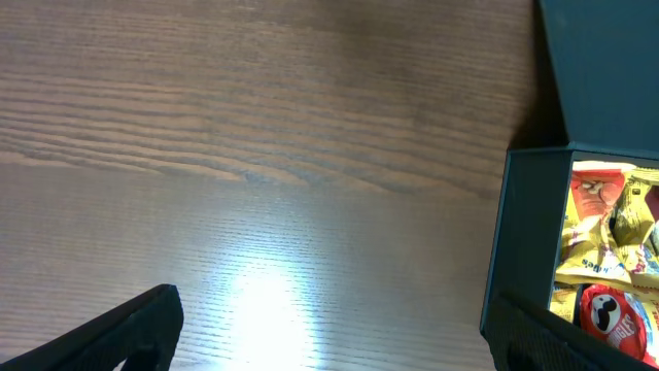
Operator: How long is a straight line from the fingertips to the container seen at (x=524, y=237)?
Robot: 24.1 centimeters
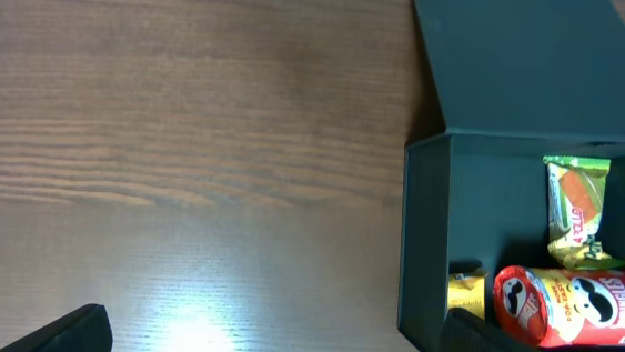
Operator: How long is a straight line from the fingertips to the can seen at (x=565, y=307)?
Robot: 31.0 centimeters
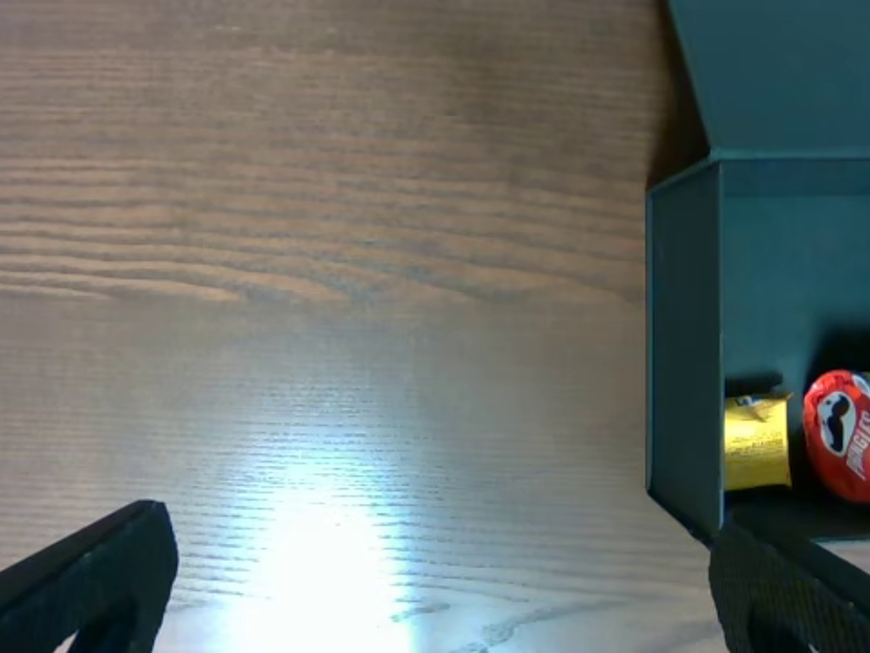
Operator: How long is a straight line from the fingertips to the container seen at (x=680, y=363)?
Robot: 25.1 centimeters
